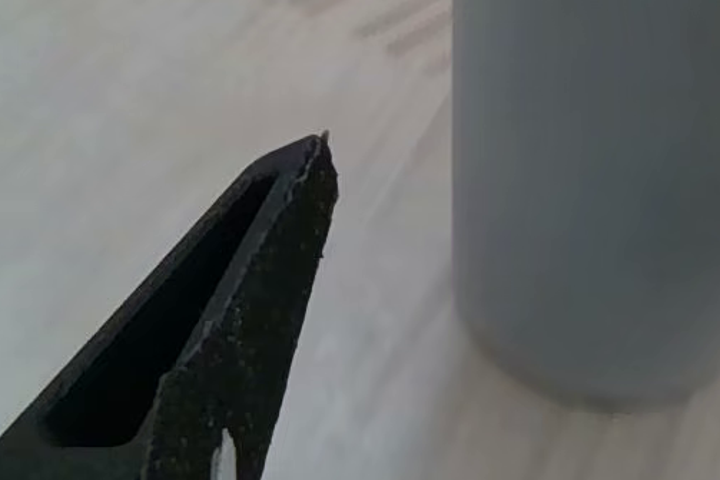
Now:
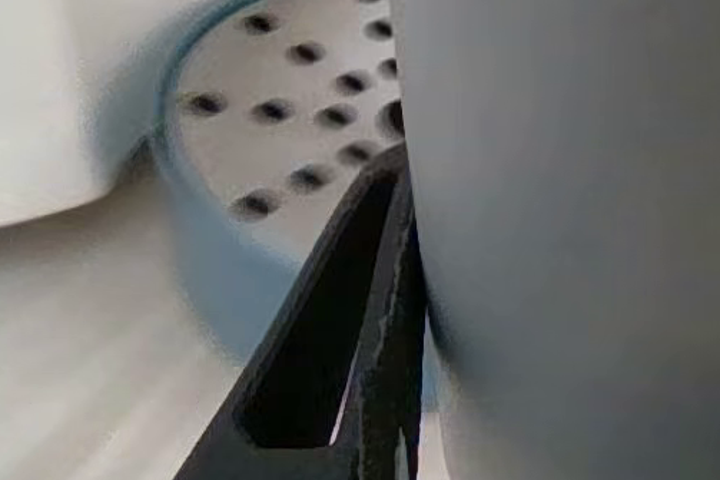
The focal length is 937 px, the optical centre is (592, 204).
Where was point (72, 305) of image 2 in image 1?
out of view
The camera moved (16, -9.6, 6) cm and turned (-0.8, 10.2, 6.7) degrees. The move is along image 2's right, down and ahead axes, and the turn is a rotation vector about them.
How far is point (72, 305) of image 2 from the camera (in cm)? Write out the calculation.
Same point in image 1: out of view, so can't triangulate
Depth: about 24.6 cm
